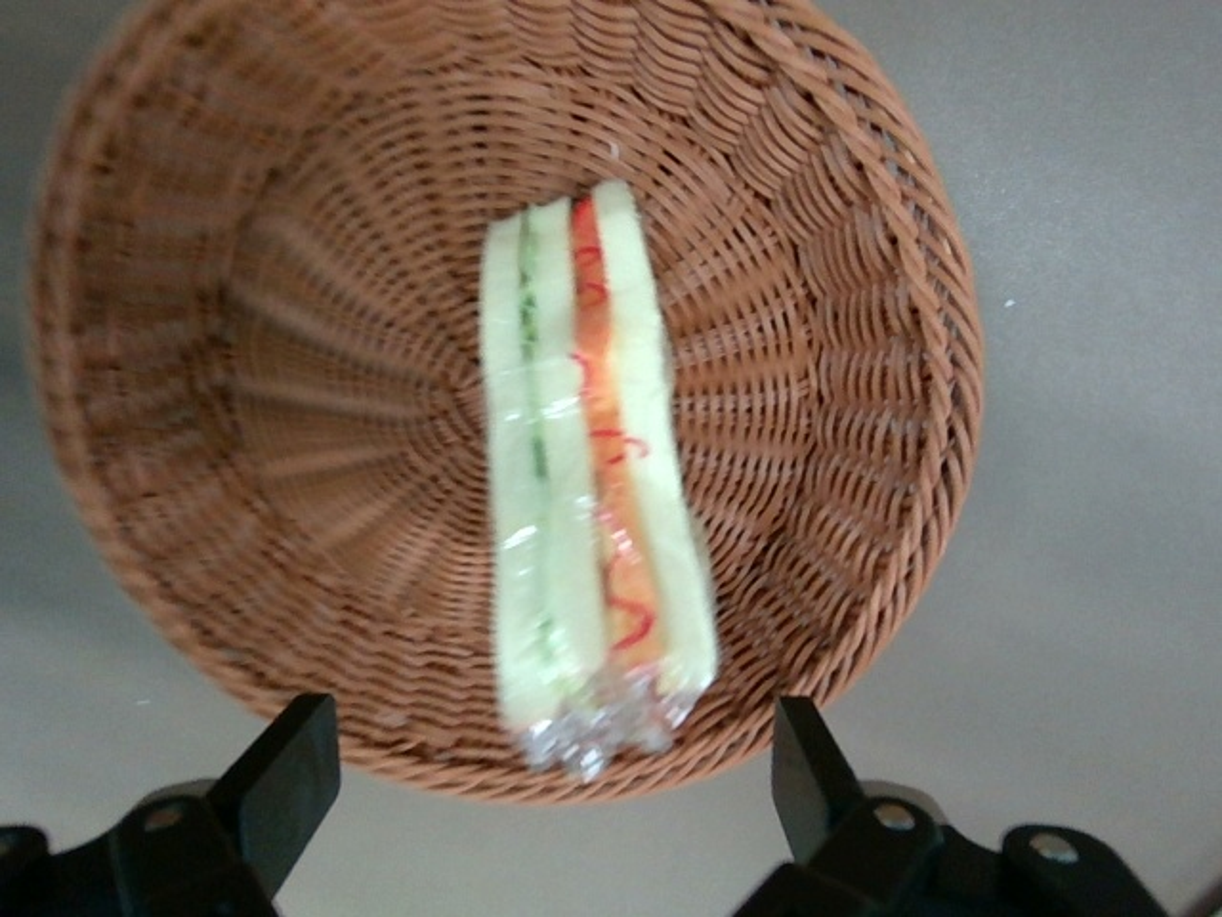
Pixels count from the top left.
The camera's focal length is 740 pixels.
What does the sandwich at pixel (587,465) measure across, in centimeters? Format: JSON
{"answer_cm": 4.8}

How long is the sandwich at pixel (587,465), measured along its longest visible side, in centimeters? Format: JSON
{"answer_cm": 15.8}

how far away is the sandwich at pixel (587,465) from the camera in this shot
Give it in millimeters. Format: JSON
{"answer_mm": 185}

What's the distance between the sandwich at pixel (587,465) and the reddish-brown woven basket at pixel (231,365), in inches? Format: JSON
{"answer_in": 6.5}

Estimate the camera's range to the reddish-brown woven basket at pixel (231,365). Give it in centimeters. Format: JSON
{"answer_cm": 27.2}

